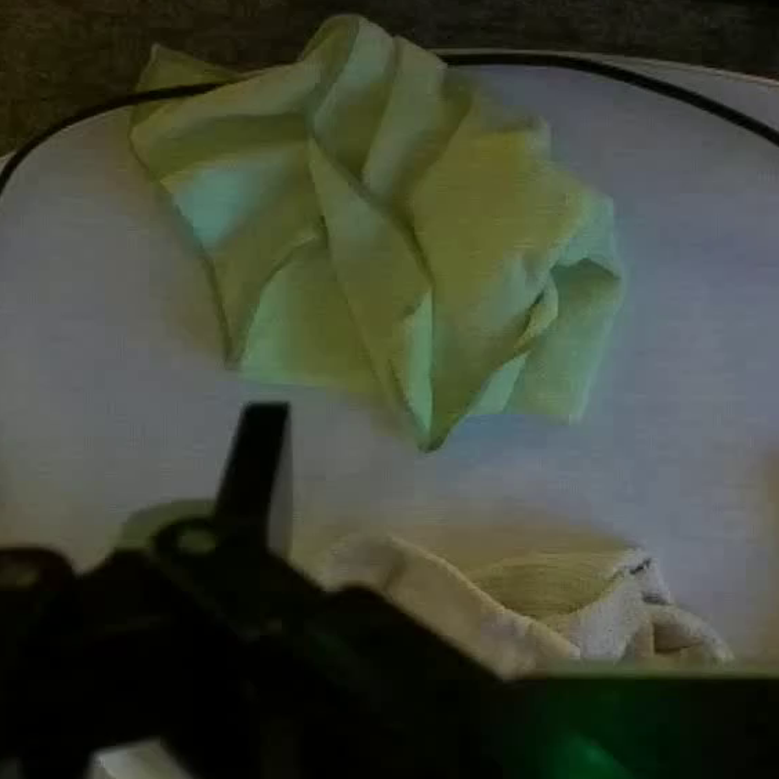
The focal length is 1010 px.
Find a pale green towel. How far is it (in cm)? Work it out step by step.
Position in the image: (409, 249)
Edge pixels: (133, 128), (611, 320)
Size in the image = √((611 - 133)² + (320 - 128)²) = 515 px
Actual size ≈ 28.3 cm
Depth = focal length · actual size / size in the image = 1010 · 28.3 / 515 = 55.5 cm
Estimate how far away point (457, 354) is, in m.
0.56
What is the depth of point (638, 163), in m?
0.51
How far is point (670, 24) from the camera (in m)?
1.14
